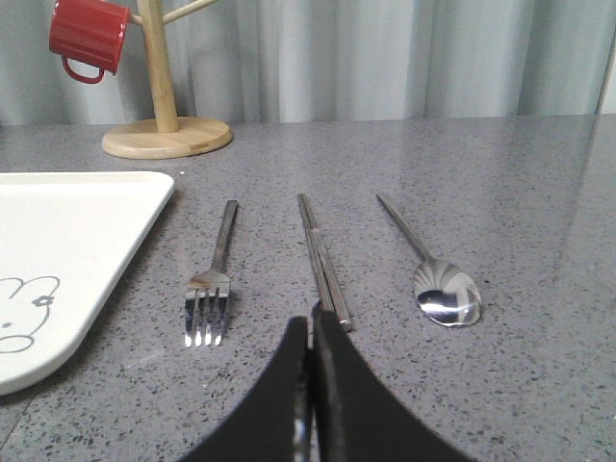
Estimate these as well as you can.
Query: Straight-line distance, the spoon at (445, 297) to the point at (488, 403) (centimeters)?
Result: 6.7cm
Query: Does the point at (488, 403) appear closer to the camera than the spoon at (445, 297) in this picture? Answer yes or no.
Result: yes
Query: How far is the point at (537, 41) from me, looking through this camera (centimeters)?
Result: 63.2cm
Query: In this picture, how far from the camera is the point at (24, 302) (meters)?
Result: 0.277m
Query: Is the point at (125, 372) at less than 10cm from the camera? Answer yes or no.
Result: no
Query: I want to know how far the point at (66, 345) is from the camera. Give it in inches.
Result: 8.8in
